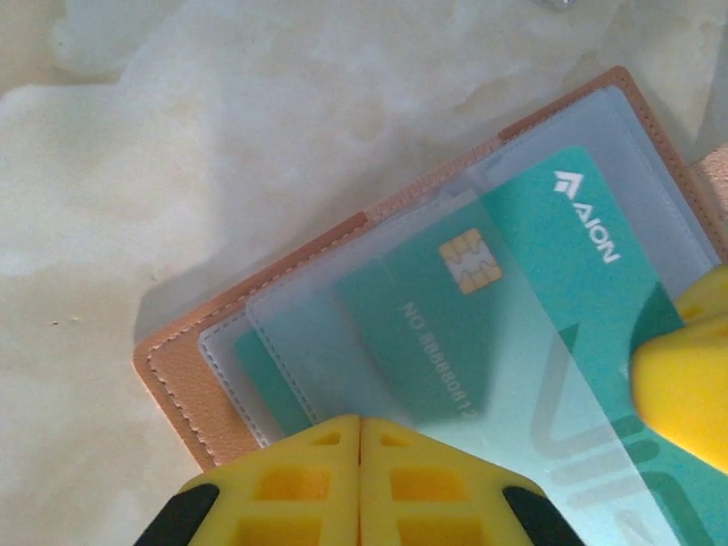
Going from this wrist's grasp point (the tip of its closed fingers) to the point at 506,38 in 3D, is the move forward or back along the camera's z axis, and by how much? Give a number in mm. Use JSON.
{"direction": "forward", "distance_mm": 31}

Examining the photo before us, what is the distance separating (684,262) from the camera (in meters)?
0.100

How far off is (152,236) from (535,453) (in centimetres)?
8.9

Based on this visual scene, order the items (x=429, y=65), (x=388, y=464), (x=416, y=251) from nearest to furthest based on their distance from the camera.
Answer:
(x=388, y=464) → (x=416, y=251) → (x=429, y=65)

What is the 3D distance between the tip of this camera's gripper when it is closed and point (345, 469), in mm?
26

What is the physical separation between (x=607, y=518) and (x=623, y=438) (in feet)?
0.056

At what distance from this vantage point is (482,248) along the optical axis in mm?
88

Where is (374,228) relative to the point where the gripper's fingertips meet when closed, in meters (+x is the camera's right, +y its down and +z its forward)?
(0.003, -0.045, 0.003)

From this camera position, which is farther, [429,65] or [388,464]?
[429,65]

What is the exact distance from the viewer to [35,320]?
8.3 cm

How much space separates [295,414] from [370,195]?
53mm

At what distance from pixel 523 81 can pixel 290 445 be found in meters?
0.114

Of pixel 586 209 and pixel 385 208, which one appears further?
pixel 385 208

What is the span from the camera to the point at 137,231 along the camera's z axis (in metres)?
0.090

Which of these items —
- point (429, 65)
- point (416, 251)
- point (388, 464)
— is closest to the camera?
point (388, 464)

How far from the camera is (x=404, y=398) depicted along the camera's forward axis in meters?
0.090

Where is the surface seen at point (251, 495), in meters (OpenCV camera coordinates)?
(-0.015, 0.031, 0.062)

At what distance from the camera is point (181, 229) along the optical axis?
0.306 ft

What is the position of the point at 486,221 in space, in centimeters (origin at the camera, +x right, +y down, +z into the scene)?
(2.6, -1.1, 8.9)

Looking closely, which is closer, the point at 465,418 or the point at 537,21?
the point at 465,418

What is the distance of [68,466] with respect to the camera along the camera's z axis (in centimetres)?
8.4

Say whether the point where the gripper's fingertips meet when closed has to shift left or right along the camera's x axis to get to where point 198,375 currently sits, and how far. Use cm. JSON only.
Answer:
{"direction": "left", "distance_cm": 3.3}

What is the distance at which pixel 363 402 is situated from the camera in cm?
9.0

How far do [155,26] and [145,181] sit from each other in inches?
1.31

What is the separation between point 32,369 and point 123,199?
1.42 inches

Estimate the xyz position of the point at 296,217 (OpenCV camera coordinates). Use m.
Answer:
(-0.014, -0.013, 0.102)

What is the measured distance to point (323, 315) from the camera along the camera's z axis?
9.0 centimetres
